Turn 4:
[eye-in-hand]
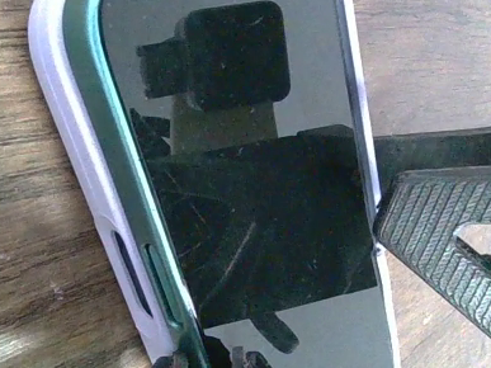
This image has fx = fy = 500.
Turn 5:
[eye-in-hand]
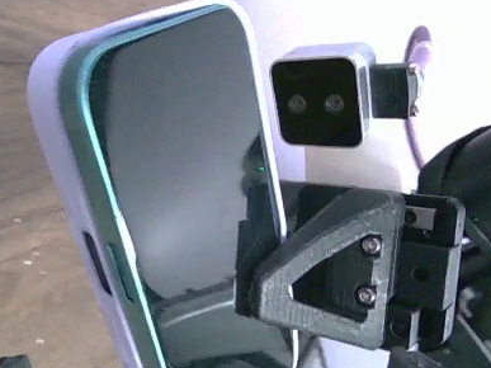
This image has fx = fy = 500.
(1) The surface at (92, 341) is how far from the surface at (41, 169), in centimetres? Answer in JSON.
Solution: {"estimate_cm": 12.6}
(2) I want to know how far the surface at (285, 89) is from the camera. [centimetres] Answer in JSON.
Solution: {"estimate_cm": 23.1}
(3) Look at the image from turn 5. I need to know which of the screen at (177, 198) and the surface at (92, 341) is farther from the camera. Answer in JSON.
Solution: {"estimate": "surface at (92, 341)"}
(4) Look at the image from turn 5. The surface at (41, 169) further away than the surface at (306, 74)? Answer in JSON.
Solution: {"estimate": true}
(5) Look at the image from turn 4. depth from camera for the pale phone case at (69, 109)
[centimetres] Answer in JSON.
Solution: {"estimate_cm": 7.8}
